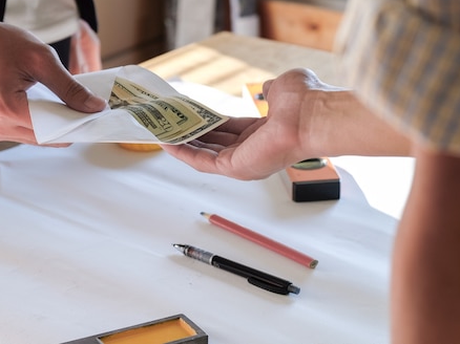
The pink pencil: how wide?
0.01 meters
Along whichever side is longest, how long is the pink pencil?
0.13 meters
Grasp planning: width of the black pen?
0.01 meters
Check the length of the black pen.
0.13 meters
